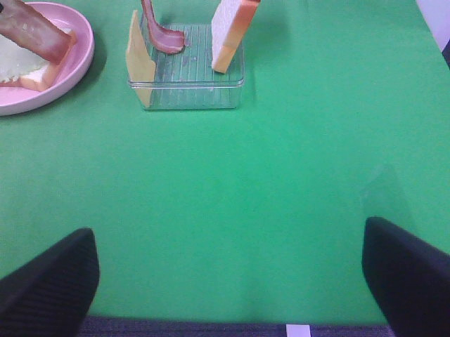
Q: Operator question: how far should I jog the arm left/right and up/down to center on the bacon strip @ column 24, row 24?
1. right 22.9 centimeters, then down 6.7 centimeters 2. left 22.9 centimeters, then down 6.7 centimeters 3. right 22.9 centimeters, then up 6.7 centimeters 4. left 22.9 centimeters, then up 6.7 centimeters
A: 4
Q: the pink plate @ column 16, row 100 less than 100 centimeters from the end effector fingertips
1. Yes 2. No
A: 1
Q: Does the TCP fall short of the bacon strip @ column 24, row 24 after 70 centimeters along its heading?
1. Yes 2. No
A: 2
